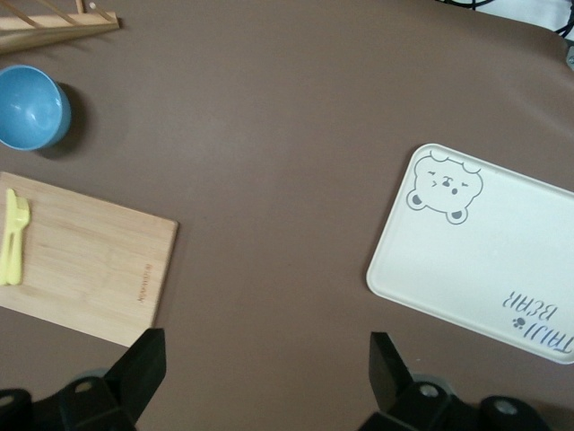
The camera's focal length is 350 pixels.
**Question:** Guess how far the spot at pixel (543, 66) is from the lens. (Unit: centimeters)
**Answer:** It's roughly 55.6 centimeters from the lens.

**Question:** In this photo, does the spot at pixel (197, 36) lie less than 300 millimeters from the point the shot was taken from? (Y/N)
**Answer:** N

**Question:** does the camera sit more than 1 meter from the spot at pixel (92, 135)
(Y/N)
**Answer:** N

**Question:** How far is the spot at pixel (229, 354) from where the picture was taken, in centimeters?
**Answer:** 61.4 centimeters from the camera.

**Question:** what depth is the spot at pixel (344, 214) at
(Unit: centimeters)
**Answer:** It's 58.9 centimeters away.

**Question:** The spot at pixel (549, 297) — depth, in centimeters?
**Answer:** 57.2 centimeters or so.

